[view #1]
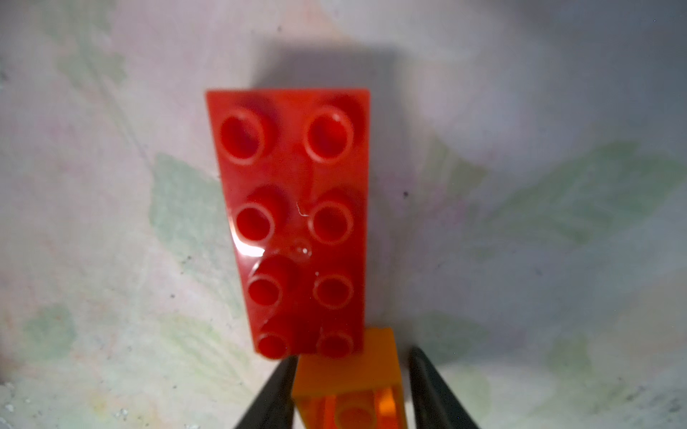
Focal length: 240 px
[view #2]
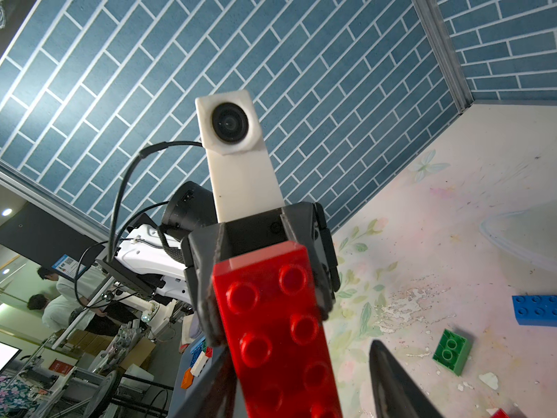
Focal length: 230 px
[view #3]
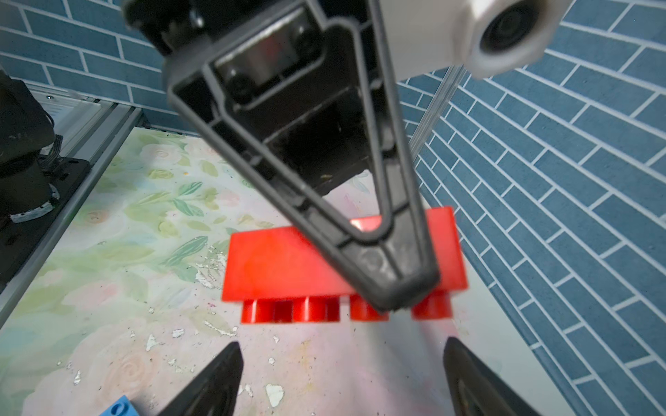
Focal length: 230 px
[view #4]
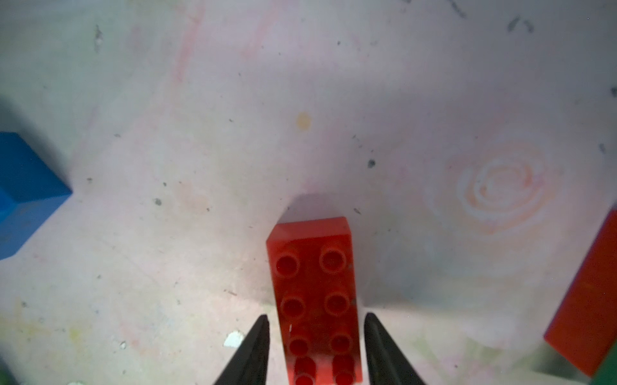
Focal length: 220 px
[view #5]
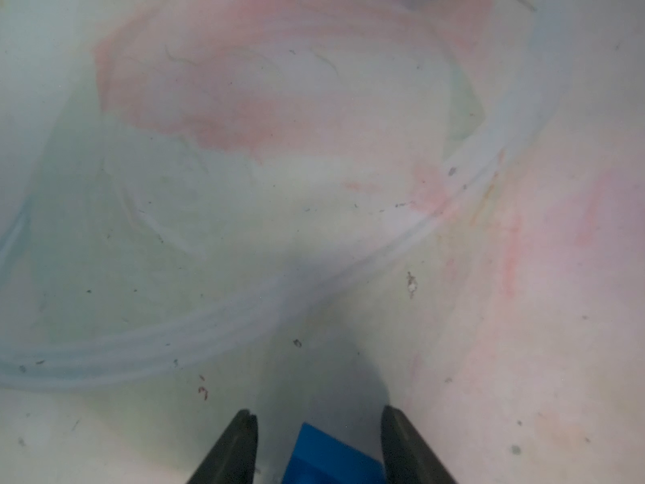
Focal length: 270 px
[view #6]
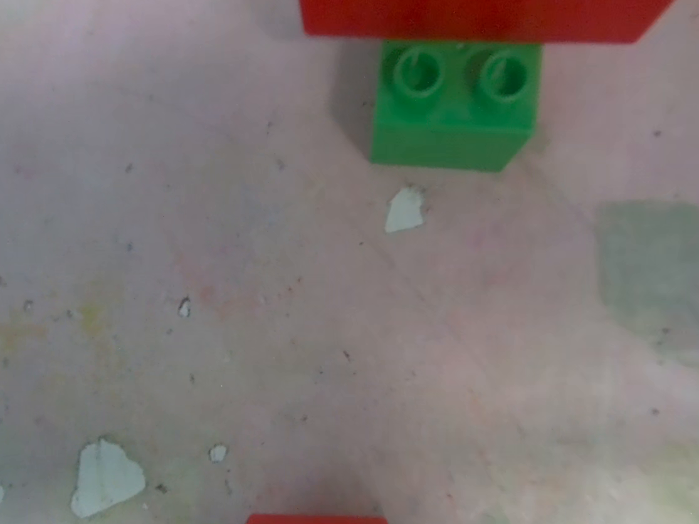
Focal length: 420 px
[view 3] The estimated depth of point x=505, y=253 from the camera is 53.0 cm.
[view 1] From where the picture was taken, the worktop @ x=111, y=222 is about 7.8 cm away.
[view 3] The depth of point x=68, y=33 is 42.6 cm.
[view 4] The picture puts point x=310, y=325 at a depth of 8.4 cm.
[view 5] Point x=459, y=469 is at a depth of 8.7 cm.
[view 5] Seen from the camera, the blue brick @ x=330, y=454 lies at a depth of 8.7 cm.
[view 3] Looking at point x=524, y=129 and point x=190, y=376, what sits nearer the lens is point x=190, y=376.
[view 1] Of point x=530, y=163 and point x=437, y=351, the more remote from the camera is point x=437, y=351.
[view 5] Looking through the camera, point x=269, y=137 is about 10.8 cm away.
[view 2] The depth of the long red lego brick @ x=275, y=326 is 7.2 cm.
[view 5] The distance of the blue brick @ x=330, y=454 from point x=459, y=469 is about 4.4 cm.
